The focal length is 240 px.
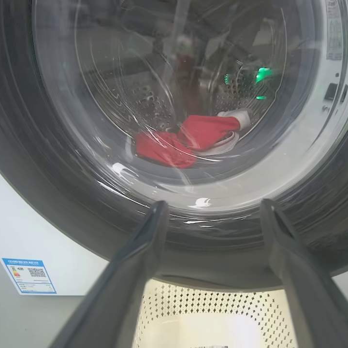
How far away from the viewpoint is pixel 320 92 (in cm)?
27.7

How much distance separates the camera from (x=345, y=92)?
0.879 ft

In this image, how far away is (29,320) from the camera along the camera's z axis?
481 millimetres

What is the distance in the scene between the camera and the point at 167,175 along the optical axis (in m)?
0.352

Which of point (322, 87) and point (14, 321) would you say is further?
point (14, 321)

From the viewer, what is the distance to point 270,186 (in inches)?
13.27

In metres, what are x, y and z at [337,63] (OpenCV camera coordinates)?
(0.202, -0.138, 0.257)

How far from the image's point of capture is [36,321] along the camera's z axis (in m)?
0.480

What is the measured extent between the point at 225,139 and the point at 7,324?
0.522 meters

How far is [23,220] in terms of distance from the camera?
1.268ft

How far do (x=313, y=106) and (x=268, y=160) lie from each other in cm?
9.7

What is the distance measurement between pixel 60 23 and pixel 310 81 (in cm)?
29.9

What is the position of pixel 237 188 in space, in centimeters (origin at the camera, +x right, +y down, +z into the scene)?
(9.8, 2.2, 35.0)

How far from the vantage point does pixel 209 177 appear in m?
0.349

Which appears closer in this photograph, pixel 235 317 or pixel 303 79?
pixel 303 79

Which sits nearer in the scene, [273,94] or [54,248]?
[273,94]

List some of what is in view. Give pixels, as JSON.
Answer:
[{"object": "clothes", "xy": [187, 140]}]

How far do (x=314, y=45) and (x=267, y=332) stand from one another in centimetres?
48.5
